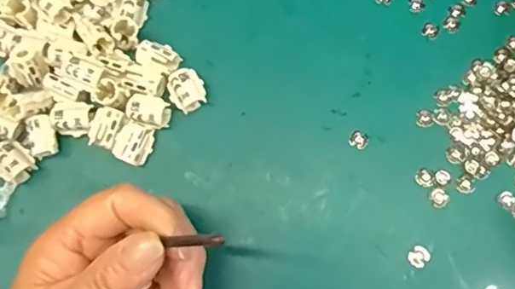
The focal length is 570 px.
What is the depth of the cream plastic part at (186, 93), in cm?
32.5
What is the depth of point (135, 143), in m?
0.31
